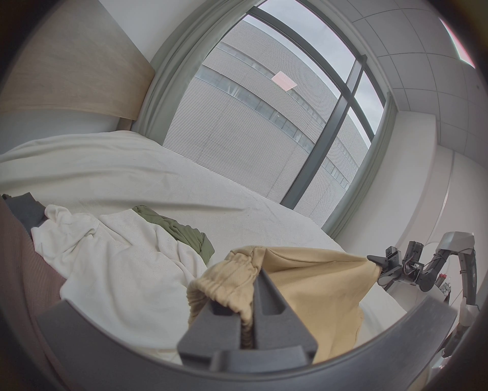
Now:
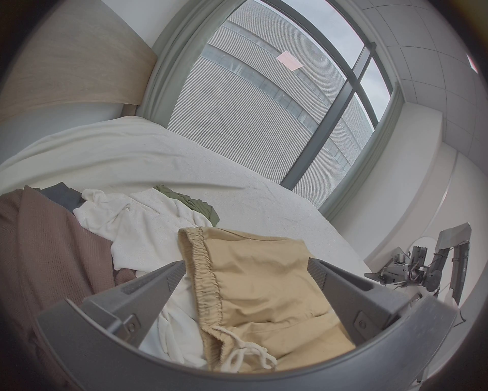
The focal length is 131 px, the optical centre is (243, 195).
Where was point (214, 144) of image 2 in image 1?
[212, 163]
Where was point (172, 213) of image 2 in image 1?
[149, 244]
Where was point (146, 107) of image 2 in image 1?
[141, 123]
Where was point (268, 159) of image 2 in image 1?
[267, 178]
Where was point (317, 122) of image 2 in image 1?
[312, 141]
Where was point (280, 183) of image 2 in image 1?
[281, 203]
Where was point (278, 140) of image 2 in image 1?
[277, 158]
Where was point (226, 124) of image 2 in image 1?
[223, 142]
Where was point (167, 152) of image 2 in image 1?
[158, 169]
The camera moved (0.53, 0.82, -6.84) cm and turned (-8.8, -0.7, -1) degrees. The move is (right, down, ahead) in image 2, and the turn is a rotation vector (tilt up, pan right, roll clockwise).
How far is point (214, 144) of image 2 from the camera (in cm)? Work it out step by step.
Match in image 1: (212, 163)
Lens distortion: small
With the camera's turn undone = (212, 163) rotated by (8.8, 0.7, 1) degrees = (213, 140)
Disparity in y = 140 - 144 = -4 px, too small to triangulate
Depth ≈ 110.5 cm
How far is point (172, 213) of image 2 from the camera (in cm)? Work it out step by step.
Match in image 1: (149, 244)
Lens distortion: too large to triangulate
Depth ≈ 22.9 cm
